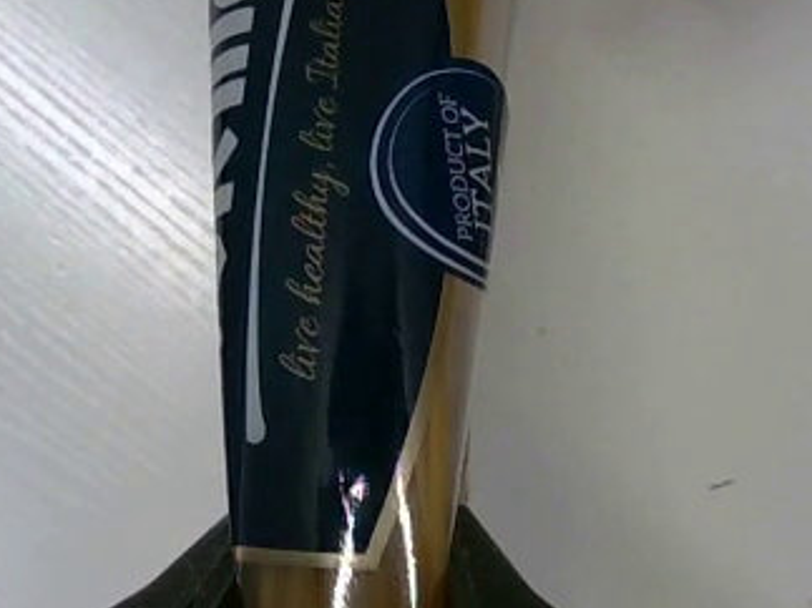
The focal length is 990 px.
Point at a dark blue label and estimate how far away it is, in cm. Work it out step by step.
Position in the image: (355, 136)
Edge pixels: (216, 210), (492, 202)
Size in pixels = sqrt((492 - 216)^2 + (210 - 202)^2) = 276 px
Physical size ≈ 3.7 cm
Depth = focal length * physical size / size in pixels = 990 * 3.7 / 276 = 13.3 cm
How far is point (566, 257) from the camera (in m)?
0.295
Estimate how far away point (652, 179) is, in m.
0.296
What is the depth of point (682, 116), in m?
0.296
